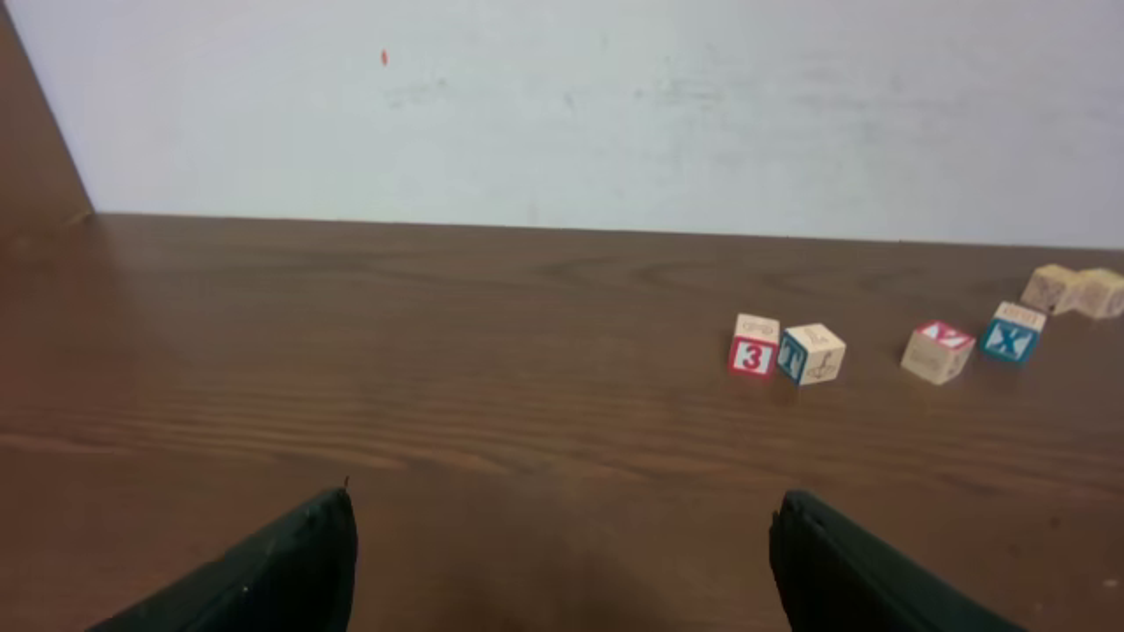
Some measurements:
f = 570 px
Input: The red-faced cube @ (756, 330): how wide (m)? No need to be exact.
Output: 0.03 m
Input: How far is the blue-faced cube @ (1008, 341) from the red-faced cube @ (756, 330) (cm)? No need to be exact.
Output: 19 cm
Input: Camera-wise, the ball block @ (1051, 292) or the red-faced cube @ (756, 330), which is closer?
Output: the red-faced cube
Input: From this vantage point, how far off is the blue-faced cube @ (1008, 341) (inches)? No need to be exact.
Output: 16 in
